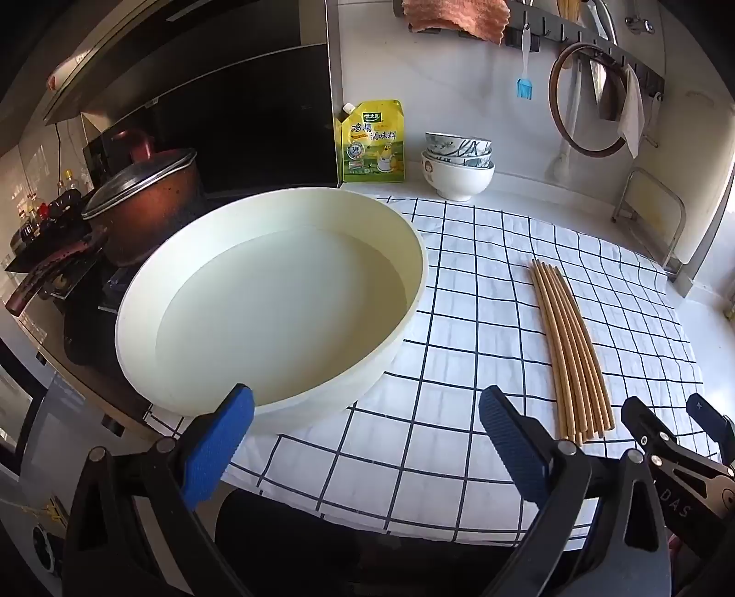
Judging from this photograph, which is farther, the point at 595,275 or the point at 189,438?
the point at 595,275

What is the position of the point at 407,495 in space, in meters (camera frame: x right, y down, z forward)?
(0.027, 0.127, 0.159)

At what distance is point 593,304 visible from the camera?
0.920ft

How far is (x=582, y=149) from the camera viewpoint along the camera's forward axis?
351 millimetres

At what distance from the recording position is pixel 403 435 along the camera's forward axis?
0.636 feet

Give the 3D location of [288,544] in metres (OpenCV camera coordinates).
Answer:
(-0.053, 0.160, 0.134)

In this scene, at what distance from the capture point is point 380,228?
0.29 metres

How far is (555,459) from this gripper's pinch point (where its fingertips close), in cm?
9.0

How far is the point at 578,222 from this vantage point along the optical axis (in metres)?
0.45

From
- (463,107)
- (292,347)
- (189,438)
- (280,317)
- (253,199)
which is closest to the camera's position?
(189,438)

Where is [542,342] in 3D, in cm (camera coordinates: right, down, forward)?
(17.9, 3.5, 24.6)

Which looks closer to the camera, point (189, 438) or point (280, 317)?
point (189, 438)

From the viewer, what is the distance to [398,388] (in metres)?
0.22

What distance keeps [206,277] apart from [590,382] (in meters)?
0.43

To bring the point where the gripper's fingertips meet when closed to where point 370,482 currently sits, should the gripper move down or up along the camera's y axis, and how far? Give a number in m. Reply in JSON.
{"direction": "down", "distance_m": 0.085}

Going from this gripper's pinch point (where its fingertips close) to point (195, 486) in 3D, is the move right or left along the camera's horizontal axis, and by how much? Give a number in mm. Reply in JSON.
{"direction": "left", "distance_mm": 48}

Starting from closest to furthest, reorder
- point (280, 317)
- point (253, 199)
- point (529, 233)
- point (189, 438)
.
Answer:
point (189, 438)
point (280, 317)
point (253, 199)
point (529, 233)

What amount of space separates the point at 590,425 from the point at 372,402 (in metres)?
0.20

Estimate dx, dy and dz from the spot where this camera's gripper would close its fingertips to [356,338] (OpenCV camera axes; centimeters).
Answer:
(-0.8, -1.0, 9.9)

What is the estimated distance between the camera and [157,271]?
247 millimetres

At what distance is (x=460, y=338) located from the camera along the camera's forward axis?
256 mm

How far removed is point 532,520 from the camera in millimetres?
131

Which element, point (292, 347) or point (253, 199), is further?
point (253, 199)

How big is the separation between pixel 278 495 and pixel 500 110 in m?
0.66

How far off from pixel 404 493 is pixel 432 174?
1.491 feet

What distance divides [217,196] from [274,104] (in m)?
0.26
